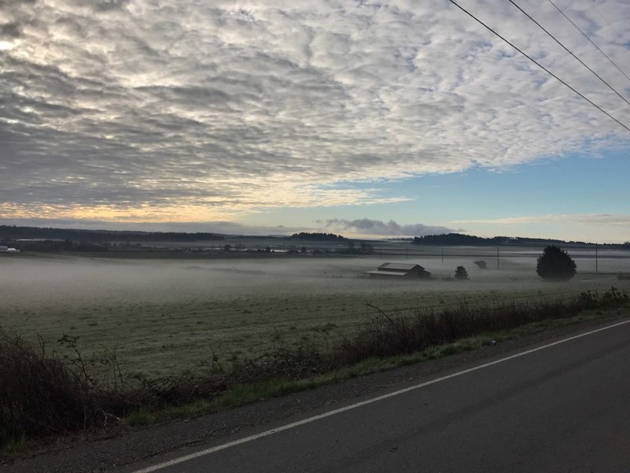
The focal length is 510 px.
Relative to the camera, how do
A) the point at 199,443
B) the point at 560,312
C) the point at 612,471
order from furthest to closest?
the point at 560,312
the point at 199,443
the point at 612,471

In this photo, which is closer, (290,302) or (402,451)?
(402,451)

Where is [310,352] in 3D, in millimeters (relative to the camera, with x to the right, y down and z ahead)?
(-97, 2591, 11406)

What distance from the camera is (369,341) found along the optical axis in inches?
493

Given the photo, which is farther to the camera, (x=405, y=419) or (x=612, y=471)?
(x=405, y=419)

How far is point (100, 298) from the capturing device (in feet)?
179

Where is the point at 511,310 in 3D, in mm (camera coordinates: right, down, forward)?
(6983, 2617, 18172)

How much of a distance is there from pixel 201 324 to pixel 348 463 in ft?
72.2

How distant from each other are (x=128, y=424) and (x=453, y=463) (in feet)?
13.9

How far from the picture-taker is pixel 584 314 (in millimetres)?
20281

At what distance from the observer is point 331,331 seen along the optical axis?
20.5 m

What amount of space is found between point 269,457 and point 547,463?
2.86 meters

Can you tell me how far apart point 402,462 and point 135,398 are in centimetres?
448

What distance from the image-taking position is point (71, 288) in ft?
227

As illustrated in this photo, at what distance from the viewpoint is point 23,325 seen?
28.0 m

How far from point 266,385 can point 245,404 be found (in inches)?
42.2

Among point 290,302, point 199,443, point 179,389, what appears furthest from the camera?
point 290,302

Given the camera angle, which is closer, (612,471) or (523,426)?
(612,471)

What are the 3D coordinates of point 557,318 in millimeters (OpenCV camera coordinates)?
(9028, 3058, 19000)

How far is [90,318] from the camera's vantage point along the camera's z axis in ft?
103

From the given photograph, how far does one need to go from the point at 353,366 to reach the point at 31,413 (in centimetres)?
611

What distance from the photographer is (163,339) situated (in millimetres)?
20219

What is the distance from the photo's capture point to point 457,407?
284 inches
